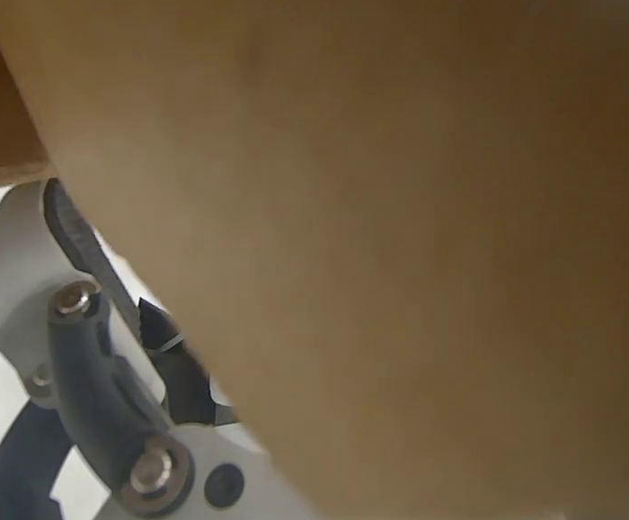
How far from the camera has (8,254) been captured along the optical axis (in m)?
0.08

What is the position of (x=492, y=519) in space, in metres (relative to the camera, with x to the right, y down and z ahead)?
(0.024, 0.034, 0.061)

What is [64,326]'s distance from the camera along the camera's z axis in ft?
0.25

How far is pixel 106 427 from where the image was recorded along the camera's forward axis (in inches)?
2.66

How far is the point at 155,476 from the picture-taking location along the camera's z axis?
0.06m

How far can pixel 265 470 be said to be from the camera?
65 mm

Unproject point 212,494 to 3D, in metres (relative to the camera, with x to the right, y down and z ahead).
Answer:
(-0.014, 0.031, 0.063)

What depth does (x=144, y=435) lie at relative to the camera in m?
0.07

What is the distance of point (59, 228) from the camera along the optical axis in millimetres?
90

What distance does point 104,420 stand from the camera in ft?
0.22

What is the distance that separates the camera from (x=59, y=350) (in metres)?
0.07

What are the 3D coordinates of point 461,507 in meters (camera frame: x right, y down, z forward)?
(0.020, 0.033, 0.062)
